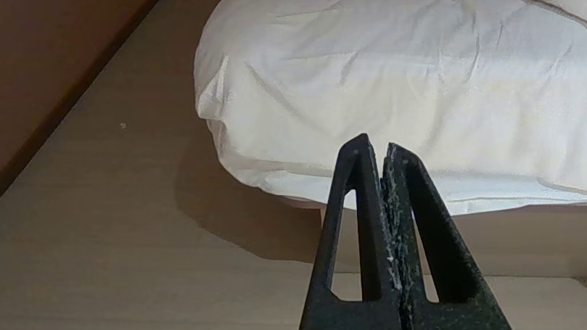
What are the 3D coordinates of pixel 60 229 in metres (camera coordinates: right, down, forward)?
(-0.551, 0.155, 1.186)

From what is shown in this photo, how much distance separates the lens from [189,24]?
1.93 metres

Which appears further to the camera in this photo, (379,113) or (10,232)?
(10,232)

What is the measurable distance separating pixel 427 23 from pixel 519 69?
5.54 inches

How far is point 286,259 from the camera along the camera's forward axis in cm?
104.8

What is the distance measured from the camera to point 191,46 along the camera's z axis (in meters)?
1.80

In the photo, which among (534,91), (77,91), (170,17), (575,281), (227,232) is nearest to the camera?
(534,91)

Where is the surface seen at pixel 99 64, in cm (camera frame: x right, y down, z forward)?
(-66.2, -34.5, 171.6)

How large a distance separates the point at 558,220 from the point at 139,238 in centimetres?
90.2

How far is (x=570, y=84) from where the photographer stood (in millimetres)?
593

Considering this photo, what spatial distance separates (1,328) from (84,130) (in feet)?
2.10

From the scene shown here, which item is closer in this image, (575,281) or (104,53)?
(575,281)

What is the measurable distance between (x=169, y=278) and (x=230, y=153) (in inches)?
16.56

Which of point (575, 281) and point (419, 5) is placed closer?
point (419, 5)

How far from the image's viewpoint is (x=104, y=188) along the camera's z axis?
1.27m

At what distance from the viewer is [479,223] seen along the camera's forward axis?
0.85 meters

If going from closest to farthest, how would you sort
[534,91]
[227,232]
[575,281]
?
[534,91] → [575,281] → [227,232]

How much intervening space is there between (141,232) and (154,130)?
39.5cm

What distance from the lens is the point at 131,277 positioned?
1060mm

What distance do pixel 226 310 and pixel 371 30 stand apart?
62.9cm

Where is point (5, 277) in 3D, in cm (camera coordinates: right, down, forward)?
(-62.5, 24.7, 109.6)

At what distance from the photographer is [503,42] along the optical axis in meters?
0.61

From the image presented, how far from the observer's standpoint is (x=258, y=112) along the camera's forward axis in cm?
70.9
